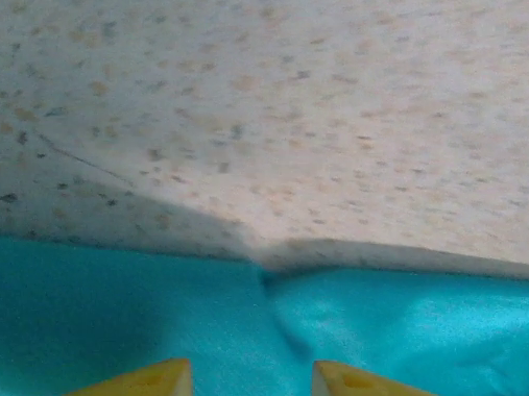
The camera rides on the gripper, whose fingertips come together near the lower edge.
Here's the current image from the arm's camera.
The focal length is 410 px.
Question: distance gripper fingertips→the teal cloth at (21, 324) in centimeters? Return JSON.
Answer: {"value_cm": 6.2}

